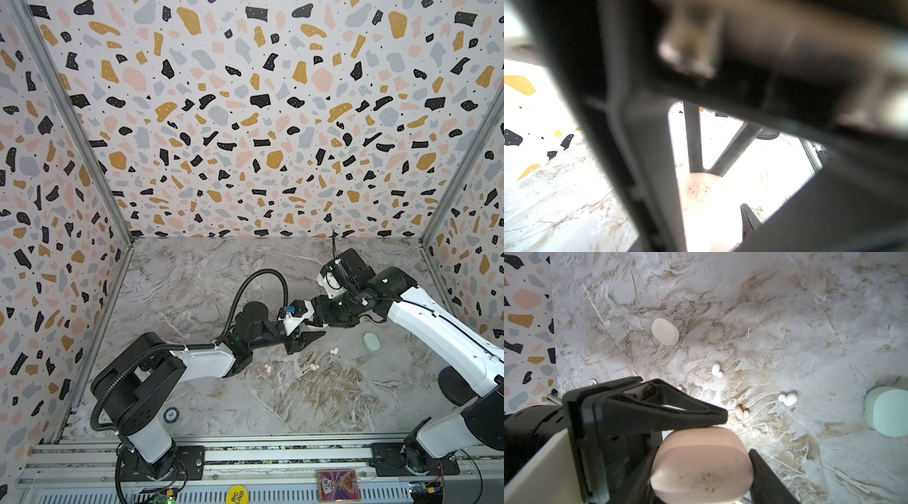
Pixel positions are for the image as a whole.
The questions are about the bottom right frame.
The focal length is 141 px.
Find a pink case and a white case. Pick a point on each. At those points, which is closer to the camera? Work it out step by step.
Pink case: pixel (700, 461), depth ≈ 7.7 cm
White case: pixel (665, 331), depth ≈ 28.4 cm
Depths: 7.7 < 28.4
Closer: pink case
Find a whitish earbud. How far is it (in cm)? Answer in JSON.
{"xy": [788, 399], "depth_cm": 23.1}
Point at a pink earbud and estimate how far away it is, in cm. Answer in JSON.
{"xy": [741, 413], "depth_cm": 26.4}
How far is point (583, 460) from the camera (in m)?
0.09
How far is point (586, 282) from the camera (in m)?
0.38
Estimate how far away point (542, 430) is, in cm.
11.7
